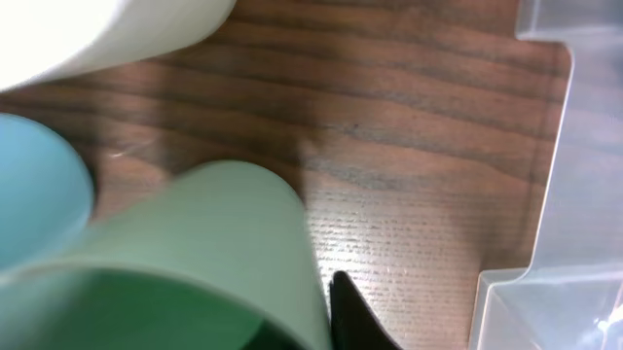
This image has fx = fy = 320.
i need the depth for the surface at [78, 183]
A. 12.7 cm B. 20.6 cm
=> A
Given 5 cm, is the surface at [42, 179] nearer the camera than that?
A. Yes B. No
=> B
How far away does the surface at [477, 89] sit from the point where this was shot?
A. 2.7 cm B. 4.5 cm C. 7.4 cm D. 12.4 cm
=> D
Say the depth of the surface at [291, 129].
A. 6.5 cm B. 48.1 cm C. 12.7 cm D. 24.7 cm
=> C
The surface at [86, 170] — depth?
A. 54.1 cm B. 26.4 cm C. 12.9 cm
=> C
In the actual world, the surface at [78, 183] is how far from the surface at [42, 179]?
=> 1.1 cm
